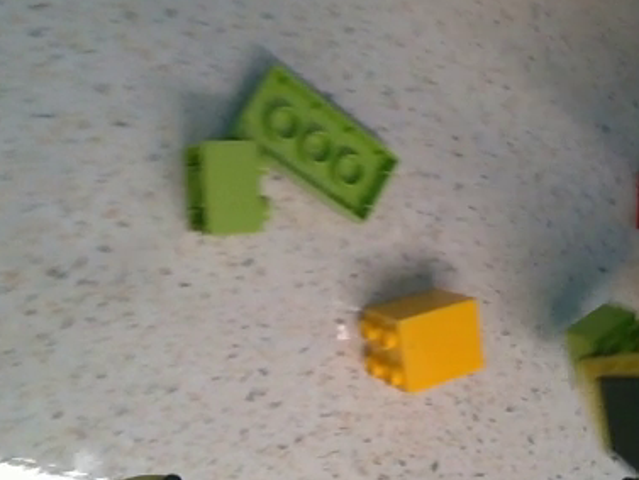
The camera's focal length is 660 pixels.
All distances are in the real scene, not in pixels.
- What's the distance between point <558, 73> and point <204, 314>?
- 20.4 cm
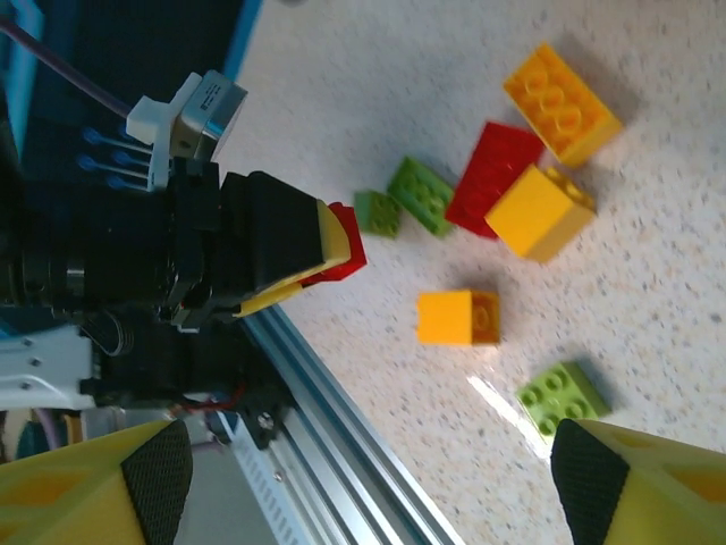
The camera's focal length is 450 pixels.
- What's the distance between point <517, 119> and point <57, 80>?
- 54.4 cm
